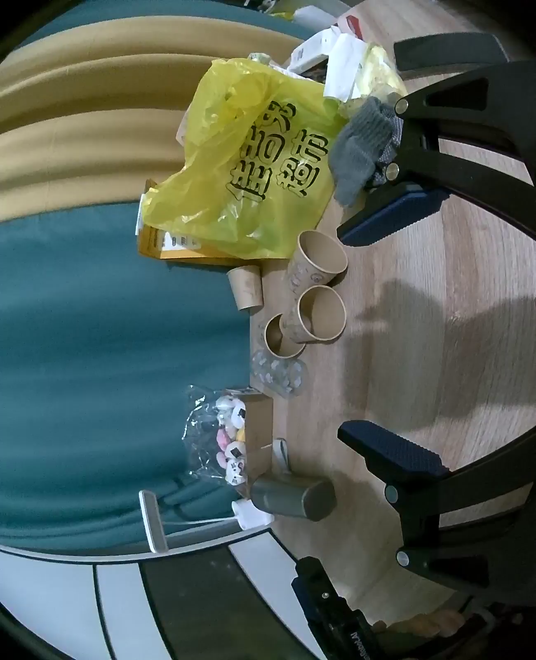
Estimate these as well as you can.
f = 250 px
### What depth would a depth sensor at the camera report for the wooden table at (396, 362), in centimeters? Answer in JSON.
{"estimate_cm": 25.9}

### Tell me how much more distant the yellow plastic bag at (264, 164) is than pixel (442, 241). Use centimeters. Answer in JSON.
{"estimate_cm": 10.0}

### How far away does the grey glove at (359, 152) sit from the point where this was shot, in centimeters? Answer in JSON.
{"estimate_cm": 20.8}

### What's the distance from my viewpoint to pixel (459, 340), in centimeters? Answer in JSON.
{"estimate_cm": 19.1}

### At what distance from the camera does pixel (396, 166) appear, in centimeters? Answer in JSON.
{"estimate_cm": 6.4}

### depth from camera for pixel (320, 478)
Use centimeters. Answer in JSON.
{"estimate_cm": 35.3}

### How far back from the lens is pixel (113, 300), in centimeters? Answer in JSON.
{"estimate_cm": 41.2}

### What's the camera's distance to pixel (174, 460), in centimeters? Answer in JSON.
{"estimate_cm": 50.7}

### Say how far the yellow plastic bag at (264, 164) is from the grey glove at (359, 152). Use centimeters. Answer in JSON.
{"estimate_cm": 14.2}

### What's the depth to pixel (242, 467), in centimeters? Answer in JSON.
{"estimate_cm": 47.2}

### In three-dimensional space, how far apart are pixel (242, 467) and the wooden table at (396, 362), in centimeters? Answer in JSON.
{"estimate_cm": 38.3}

